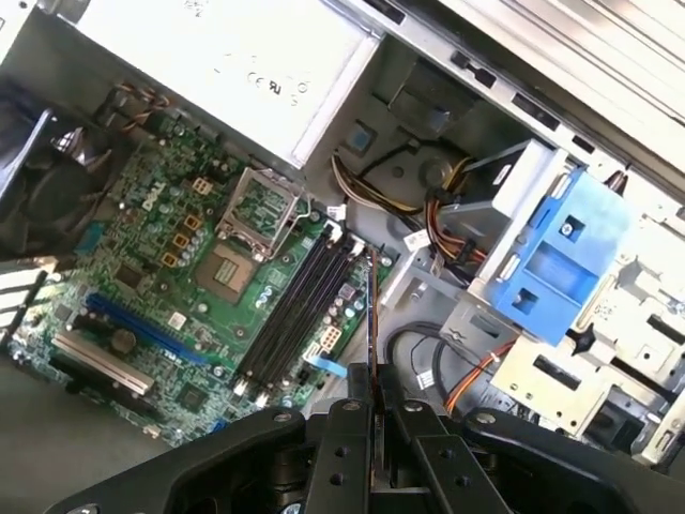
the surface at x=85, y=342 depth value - 350 millimeters
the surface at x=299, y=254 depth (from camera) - 360 millimeters
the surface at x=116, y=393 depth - 356 millimeters
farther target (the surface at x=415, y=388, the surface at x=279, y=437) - The surface at x=415, y=388
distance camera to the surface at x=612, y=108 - 202 millimeters
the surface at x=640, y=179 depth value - 213 millimeters
